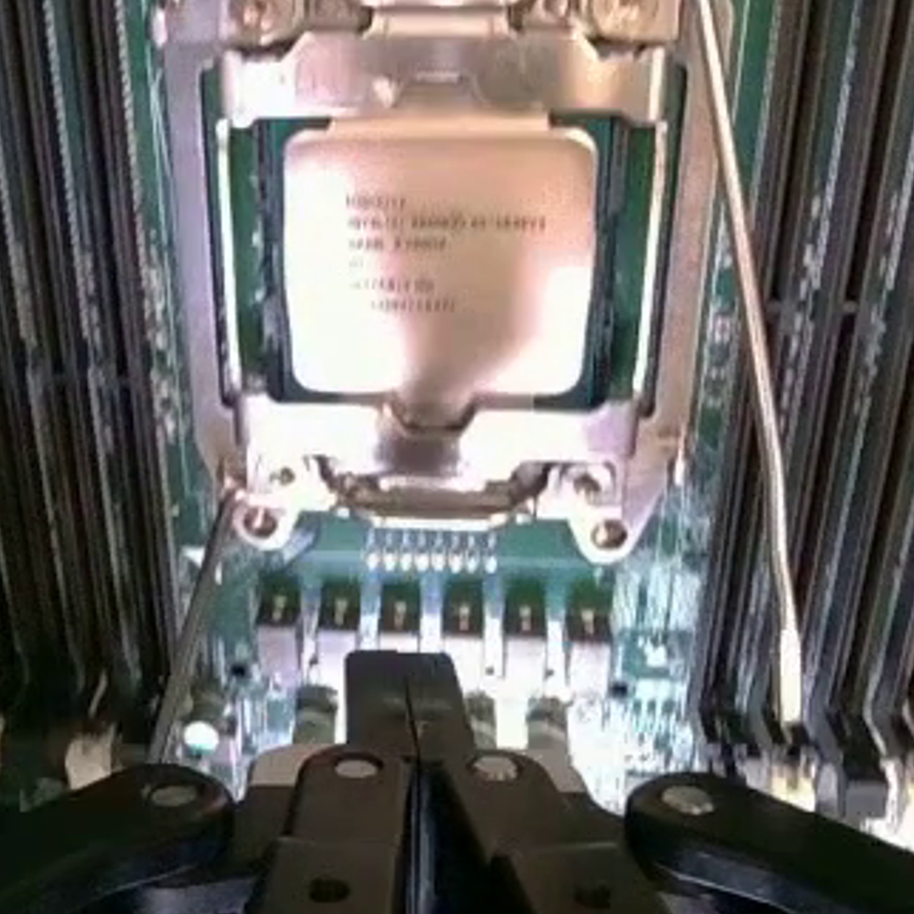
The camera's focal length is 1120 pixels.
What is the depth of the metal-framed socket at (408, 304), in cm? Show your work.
Physical span ≈ 8.4 cm
Edge pixels: (180, 326), (756, 271)
Apparent span = √((756 - 180)² + (326 - 271)²) = 579 px
Distance = focal length · physical span / apparent span = 1120 · 8.4 / 579 = 16.2 cm
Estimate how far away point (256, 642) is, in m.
0.20
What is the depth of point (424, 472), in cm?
17.1
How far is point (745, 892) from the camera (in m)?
0.09
